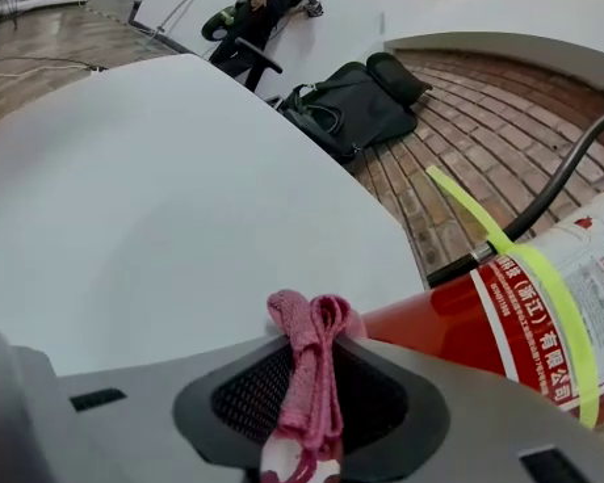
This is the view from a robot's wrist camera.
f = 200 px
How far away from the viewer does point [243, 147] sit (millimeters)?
Around 216 millimeters.

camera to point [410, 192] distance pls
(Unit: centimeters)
Around 54.6 centimeters.

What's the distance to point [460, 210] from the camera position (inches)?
Around 15.3 inches.

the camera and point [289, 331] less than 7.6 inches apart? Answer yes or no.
Yes.

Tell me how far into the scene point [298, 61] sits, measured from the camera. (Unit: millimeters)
Around 1588 millimeters.

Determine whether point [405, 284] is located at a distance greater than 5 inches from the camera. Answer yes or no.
Yes.

